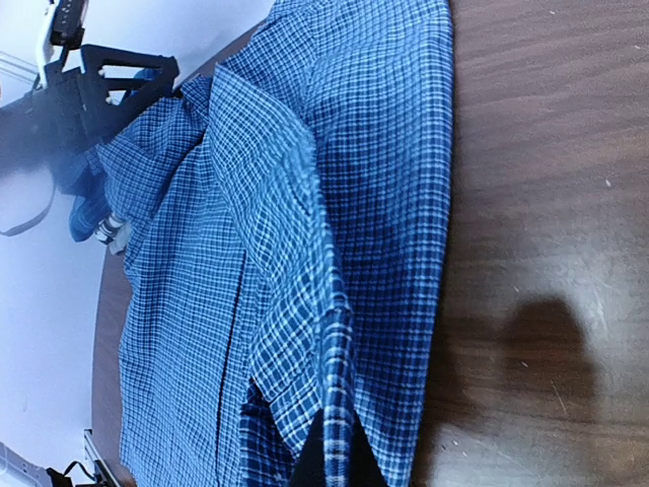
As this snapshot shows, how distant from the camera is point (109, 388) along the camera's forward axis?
0.454 meters

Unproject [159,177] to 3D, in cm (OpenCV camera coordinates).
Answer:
(-18.5, -7.0, 33.9)

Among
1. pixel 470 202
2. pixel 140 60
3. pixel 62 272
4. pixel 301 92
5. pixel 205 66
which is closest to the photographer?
pixel 470 202

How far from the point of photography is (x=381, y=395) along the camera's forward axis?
161 millimetres

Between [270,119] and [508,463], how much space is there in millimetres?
249

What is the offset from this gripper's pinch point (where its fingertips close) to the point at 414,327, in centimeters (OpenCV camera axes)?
(4.0, -1.3, 6.9)

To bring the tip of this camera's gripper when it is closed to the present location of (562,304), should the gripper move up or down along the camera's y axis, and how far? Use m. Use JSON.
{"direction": "up", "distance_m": 0.025}

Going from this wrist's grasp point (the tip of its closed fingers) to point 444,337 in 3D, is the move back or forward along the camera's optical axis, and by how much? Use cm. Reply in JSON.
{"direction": "forward", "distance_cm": 7.3}

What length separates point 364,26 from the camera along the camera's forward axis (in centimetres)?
24.5

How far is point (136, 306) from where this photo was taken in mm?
341

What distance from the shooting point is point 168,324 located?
0.340 metres

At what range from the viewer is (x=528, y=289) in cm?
14.3

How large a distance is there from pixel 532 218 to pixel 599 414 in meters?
0.100

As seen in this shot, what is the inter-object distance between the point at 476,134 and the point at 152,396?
411mm

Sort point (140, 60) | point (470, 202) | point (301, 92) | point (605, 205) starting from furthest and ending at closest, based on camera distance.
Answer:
point (301, 92) > point (140, 60) > point (470, 202) > point (605, 205)

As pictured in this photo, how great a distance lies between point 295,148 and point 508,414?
0.180m

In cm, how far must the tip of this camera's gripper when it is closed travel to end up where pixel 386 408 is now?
7.5

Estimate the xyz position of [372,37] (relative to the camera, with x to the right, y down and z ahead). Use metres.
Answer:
(0.034, -0.161, 0.237)

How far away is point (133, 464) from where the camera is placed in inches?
13.29

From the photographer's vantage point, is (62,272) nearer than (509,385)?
No

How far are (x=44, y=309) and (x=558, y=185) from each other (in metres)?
0.787

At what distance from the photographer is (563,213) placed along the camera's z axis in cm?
13.9

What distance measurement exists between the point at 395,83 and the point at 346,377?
18.9cm

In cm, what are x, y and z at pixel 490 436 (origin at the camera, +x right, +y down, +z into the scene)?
(7.8, 9.4, 13.5)

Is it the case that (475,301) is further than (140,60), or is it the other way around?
(140,60)

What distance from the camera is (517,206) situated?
15.5 centimetres
